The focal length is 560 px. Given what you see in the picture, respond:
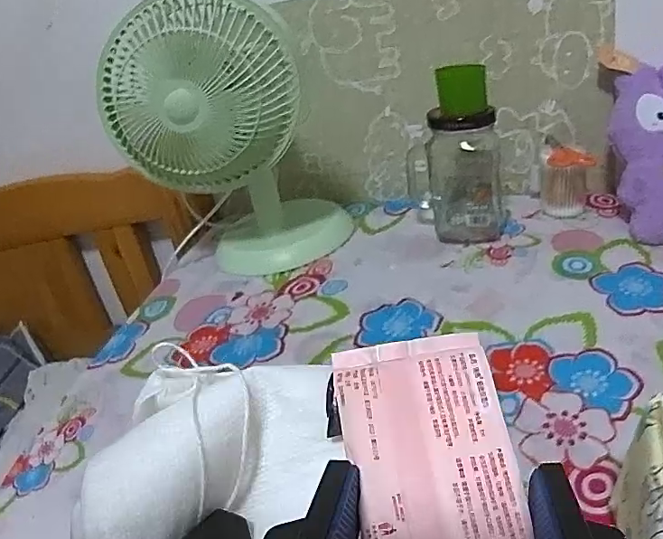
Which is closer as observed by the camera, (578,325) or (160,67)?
(578,325)

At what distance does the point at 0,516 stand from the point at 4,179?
0.730m

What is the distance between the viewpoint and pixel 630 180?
52.5 cm

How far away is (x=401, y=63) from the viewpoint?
65.4 cm

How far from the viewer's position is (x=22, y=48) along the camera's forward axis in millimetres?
770

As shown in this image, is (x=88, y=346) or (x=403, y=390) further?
(x=88, y=346)

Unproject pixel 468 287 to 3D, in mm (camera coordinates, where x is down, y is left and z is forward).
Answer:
(16, -128, 510)

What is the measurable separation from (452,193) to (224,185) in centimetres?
23.7

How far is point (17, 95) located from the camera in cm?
81.6

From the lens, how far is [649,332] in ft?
1.293

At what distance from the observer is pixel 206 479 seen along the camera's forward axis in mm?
132

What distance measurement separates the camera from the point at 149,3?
469mm

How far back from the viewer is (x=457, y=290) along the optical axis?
51.1 centimetres

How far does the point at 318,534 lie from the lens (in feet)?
0.294

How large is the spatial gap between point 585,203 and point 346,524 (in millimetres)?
622

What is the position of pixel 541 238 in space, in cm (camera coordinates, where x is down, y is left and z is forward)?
(-3.7, -22.3, 56.8)

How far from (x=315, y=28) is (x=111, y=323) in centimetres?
65.0

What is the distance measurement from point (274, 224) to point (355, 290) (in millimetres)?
166

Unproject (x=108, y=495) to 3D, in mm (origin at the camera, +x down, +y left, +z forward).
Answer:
(51, 56, 119)

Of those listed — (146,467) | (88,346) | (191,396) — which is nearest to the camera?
(146,467)

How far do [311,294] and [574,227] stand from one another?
0.970 ft

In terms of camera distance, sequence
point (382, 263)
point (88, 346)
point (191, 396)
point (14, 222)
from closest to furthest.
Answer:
point (191, 396), point (382, 263), point (14, 222), point (88, 346)

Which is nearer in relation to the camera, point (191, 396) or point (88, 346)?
point (191, 396)
